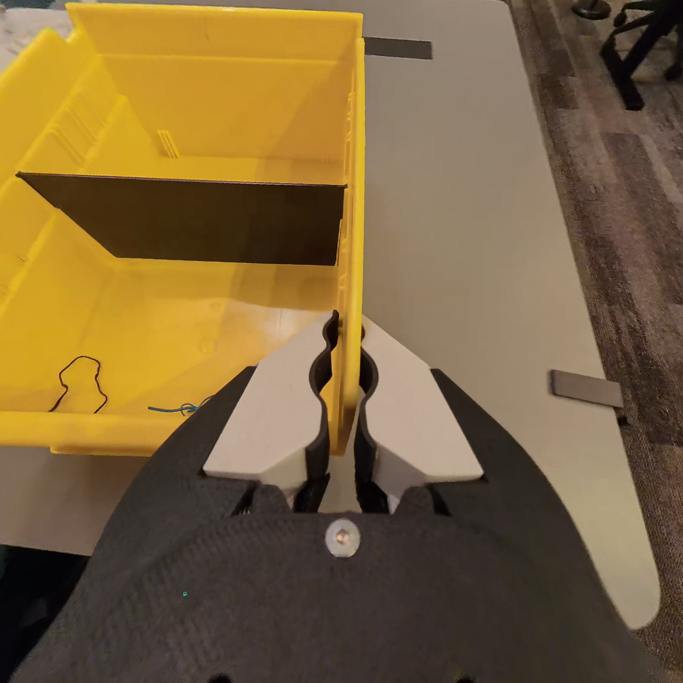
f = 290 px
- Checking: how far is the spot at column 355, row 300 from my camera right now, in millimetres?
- Roughly 111 millimetres
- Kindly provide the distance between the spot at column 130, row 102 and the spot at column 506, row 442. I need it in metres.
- Roughly 0.359 metres
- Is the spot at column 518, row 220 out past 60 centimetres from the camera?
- No
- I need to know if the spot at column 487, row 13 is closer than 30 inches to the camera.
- Yes
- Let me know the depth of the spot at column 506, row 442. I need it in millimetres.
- Roughly 71 millimetres
